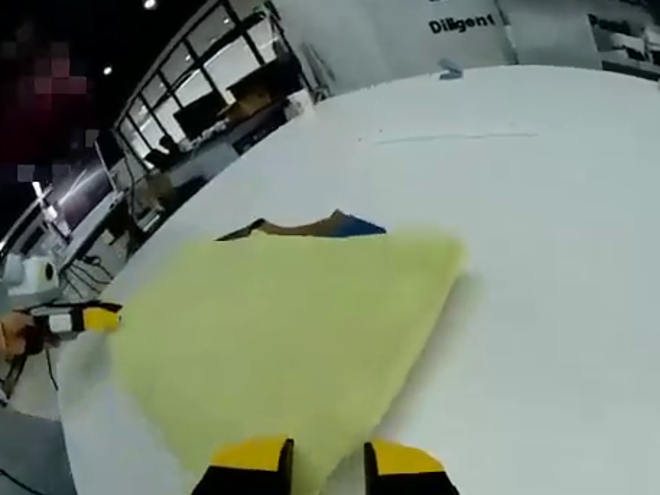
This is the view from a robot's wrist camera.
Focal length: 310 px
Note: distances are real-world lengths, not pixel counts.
Question: Judging from the image, how far is pixel [249, 407] from pixel [243, 111]? Tell me briefly.
Answer: Looks like 240.4 centimeters.

Question: Judging from the image, how far is pixel [174, 204] from pixel [237, 55]? Tell me briefly.
Answer: Looks like 235.1 centimeters.

Question: Judging from the image, how far is pixel [513, 283] from pixel [546, 475]? Tell me briefly.
Answer: Looks like 11.0 centimeters.

Question: I wonder if pixel [243, 111] is further away from the camera than pixel [174, 204].
Answer: no

Question: In this picture, how far from the camera is pixel [513, 283]? Tell me briefly.
Answer: Maybe 15.7 centimeters.

Question: Compute the depth of pixel [237, 55] in camera coordinates. Tell me briefly.
Answer: 336.3 centimeters from the camera.

